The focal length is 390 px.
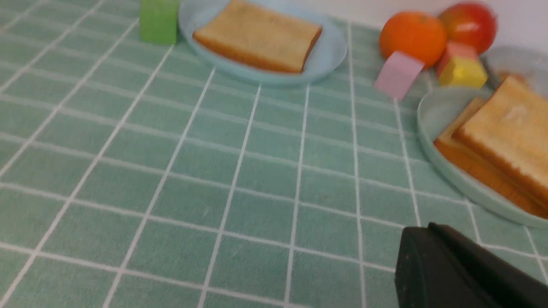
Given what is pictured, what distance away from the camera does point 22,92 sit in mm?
300

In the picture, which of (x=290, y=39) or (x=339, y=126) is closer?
(x=339, y=126)

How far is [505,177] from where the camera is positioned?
324 mm

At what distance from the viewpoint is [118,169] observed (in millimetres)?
264

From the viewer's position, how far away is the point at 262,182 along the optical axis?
28.5 cm

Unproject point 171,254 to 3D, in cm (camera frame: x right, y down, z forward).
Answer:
(-6.2, 5.6, 22.7)

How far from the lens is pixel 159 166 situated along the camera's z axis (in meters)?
0.274

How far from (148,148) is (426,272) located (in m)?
0.236

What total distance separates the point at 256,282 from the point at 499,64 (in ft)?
1.590

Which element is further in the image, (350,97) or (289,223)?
(350,97)

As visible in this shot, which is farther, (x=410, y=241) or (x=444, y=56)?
(x=444, y=56)

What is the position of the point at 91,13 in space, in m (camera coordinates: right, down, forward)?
(-0.195, -0.154, 0.409)

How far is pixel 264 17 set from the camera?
44.0 centimetres

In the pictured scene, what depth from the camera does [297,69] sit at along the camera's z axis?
387 millimetres

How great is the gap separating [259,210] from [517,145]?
22.7 cm

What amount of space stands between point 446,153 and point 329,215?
0.465 feet

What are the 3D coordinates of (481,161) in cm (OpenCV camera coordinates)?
(17.3, 0.2, 32.8)

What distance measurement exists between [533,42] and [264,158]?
0.486 m

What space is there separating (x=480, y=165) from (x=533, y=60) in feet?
1.089

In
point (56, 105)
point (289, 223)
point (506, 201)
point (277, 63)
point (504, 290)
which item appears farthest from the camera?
point (277, 63)

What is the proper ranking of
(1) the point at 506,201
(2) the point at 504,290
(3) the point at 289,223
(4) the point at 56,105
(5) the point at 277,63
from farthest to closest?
(5) the point at 277,63
(1) the point at 506,201
(4) the point at 56,105
(3) the point at 289,223
(2) the point at 504,290

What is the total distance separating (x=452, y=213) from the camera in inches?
12.05

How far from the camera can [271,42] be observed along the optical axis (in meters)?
0.406
